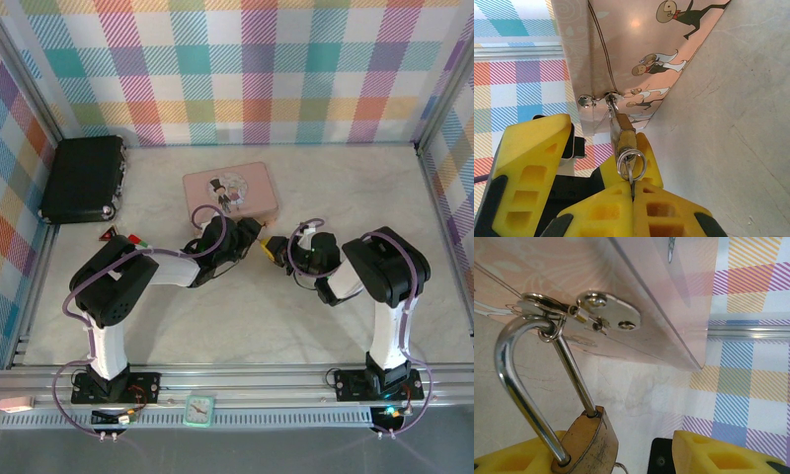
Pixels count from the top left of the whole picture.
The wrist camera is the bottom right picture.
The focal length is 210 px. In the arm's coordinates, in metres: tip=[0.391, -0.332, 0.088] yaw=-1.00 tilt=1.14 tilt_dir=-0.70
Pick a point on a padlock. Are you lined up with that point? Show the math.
Padlock: pixel (587, 446)
Where the gripper would land if it went straight down: (615, 440)
Error right in the picture ~ -0.022 m
Error up in the picture ~ 0.010 m (as if seen from straight overhead; perspective puts the point's pixel below the landing spot)
Picture right, in the arm's axes = (cos(yaw), sin(yaw)) = (cos(-1.00), sin(-1.00)) = (0.540, -0.841)
Picture up, in the arm's axes = (-sin(yaw), cos(yaw)) = (0.841, 0.540)
Move = error right * picture right + error up * picture up = -0.022 * (0.540, -0.841) + 0.010 * (0.841, 0.540) = (-0.003, 0.024) m
Target = tip + move = (0.391, -0.332) + (-0.003, 0.024) = (0.388, -0.308) m
Distance to move = sqrt((-0.003)**2 + 0.024**2) = 0.024 m
Lined up (within 0.02 m)? 0.024 >= 0.02, so no
